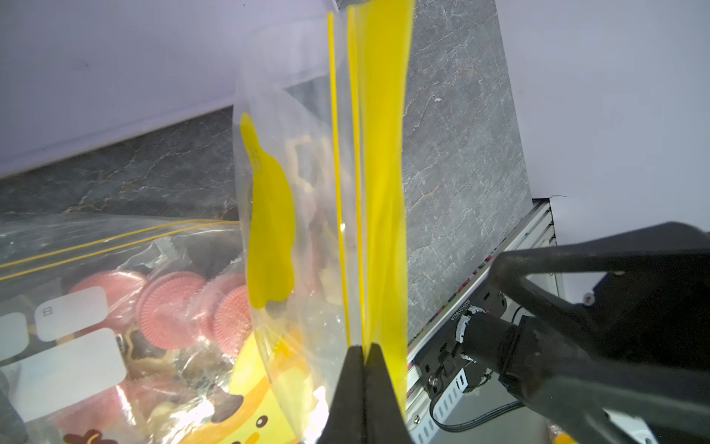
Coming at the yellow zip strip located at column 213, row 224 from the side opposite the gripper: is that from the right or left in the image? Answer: left
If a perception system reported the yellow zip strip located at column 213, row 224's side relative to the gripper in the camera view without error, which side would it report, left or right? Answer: left
